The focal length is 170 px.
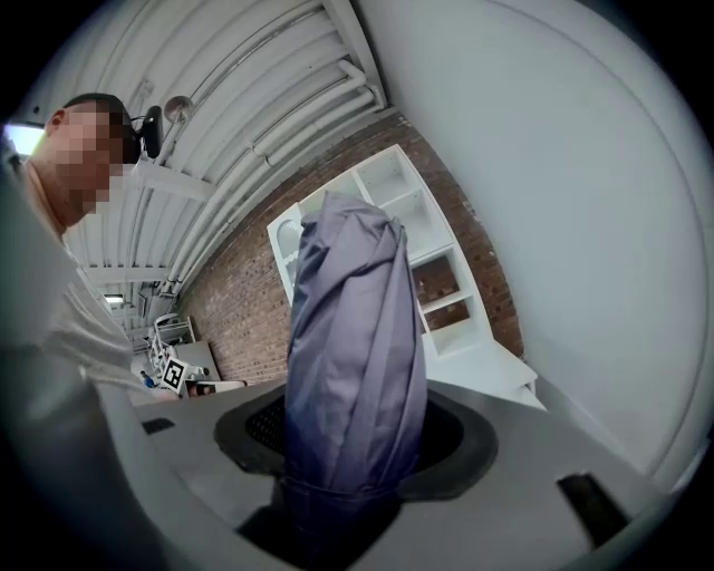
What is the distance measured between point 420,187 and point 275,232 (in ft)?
3.095

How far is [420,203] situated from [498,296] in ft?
2.510

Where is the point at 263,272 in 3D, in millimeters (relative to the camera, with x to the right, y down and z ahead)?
(-925, -187, 1524)

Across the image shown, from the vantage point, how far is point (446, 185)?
3.184 feet

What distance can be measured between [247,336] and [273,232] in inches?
50.44

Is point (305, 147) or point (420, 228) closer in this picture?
point (420, 228)

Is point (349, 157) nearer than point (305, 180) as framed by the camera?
Yes

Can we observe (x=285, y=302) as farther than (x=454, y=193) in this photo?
Yes

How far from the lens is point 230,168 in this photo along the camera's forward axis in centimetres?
126.9

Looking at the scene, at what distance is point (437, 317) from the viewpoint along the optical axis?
3.365 ft

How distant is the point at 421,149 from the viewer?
1005mm

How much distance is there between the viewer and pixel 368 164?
84.4 centimetres

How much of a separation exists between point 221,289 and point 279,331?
112.8 centimetres

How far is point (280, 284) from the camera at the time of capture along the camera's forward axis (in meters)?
1.456

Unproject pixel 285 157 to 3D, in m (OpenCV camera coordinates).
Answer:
(-0.631, -1.162, 1.164)

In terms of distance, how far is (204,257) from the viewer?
1.821 m

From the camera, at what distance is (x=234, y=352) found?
5.829 feet

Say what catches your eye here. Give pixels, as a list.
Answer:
- umbrella (350,358)
